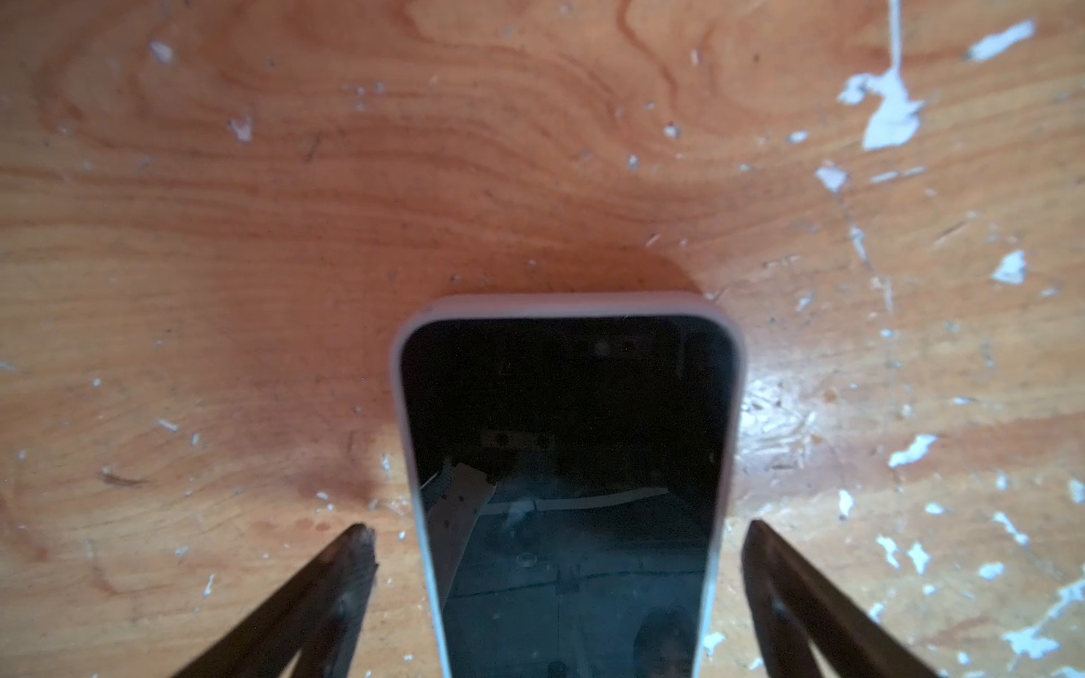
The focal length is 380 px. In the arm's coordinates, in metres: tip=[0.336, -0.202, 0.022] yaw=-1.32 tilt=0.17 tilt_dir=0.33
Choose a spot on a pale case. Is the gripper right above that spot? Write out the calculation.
Pale case: at (564, 305)
Going straight down, the gripper lands at: (548, 535)
Gap right in the image ≈ 0.003 m
Gap up in the image ≈ 0.057 m
Image right, in the arm's axes = (cos(yaw), sin(yaw)) = (cos(-1.32), sin(-1.32)) = (0.248, -0.969)
Image up, in the arm's axes = (-sin(yaw), cos(yaw)) = (0.969, 0.248)
Move = gap right * image right + gap up * image up = 0.003 * (0.248, -0.969) + 0.057 * (0.969, 0.248) = (0.056, 0.011) m
Goal = tip + move = (0.336, -0.202) + (0.056, 0.011) = (0.392, -0.191) m
Length of the move = sqrt(0.056^2 + 0.011^2) = 0.057 m
Lined up (within 0.02 m)? 0.057 >= 0.02, so no
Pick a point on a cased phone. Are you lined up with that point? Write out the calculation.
Cased phone: at (567, 469)
Going straight down, the gripper lands at: (548, 535)
Gap right in the image ≈ 0.004 m
Gap up in the image ≈ 0.017 m
Image right, in the arm's axes = (cos(yaw), sin(yaw)) = (cos(-1.32), sin(-1.32)) = (0.248, -0.969)
Image up, in the arm's axes = (-sin(yaw), cos(yaw)) = (0.969, 0.248)
Move = gap right * image right + gap up * image up = 0.004 * (0.248, -0.969) + 0.017 * (0.969, 0.248) = (0.017, 0.000) m
Goal = tip + move = (0.336, -0.202) + (0.017, 0.000) = (0.353, -0.202) m
Length of the move = sqrt(0.017^2 + 0.000^2) = 0.017 m
Lined up (within 0.02 m)? 0.017 < 0.02, so yes
